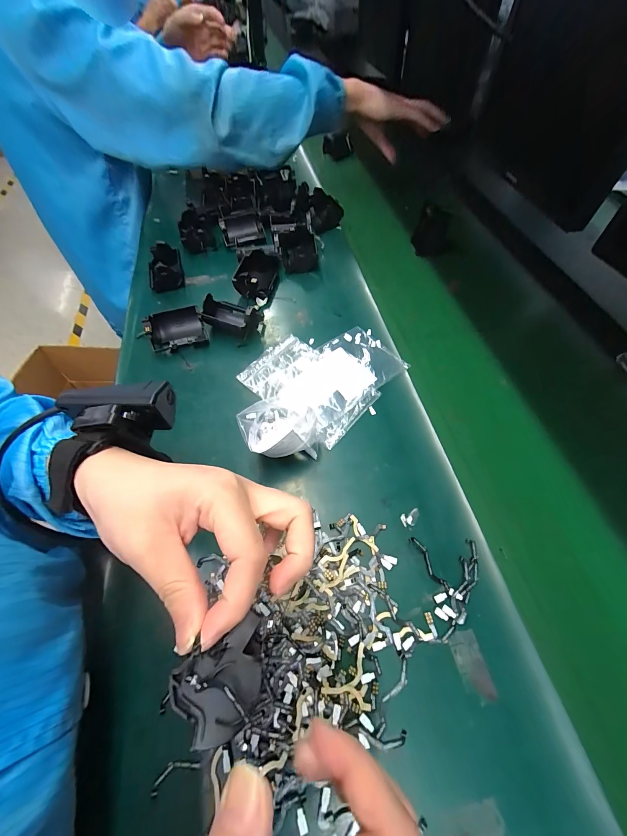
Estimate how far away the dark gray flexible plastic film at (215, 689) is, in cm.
14.2
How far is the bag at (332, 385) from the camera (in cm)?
36.3
